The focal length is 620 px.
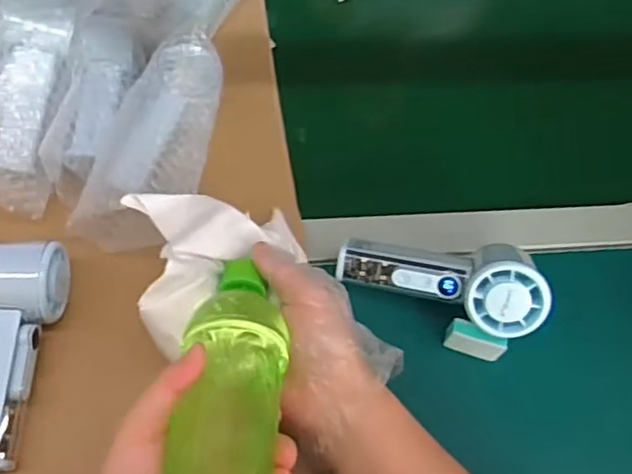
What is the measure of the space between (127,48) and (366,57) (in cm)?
94.8

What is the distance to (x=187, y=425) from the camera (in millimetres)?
331

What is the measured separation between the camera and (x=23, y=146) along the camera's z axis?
1.515 ft

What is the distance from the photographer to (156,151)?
482mm

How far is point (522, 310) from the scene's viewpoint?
44.8cm

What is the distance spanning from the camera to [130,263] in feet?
1.561

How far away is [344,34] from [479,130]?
0.364 metres

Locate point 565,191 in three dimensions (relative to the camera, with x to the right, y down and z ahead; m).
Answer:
(0.490, -0.091, 1.272)

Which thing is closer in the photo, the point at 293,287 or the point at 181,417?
the point at 181,417

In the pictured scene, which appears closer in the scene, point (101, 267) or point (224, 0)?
point (101, 267)

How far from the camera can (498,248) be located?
1.659ft

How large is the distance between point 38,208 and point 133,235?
0.248ft

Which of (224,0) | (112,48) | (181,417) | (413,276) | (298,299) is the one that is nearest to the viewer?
(181,417)

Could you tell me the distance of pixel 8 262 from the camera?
405 millimetres

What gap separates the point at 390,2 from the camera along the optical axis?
130.6 cm

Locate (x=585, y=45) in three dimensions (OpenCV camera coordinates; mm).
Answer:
(457, -331, 1097)

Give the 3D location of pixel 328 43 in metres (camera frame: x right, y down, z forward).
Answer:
(0.024, -0.440, 1.408)

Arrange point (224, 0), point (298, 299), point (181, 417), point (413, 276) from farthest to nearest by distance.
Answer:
point (224, 0)
point (413, 276)
point (298, 299)
point (181, 417)

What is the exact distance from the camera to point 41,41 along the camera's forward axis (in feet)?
1.495

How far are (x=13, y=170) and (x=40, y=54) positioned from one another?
0.298ft

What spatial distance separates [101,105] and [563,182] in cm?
101.2

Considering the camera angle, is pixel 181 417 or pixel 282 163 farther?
pixel 282 163

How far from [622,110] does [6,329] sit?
3.404ft
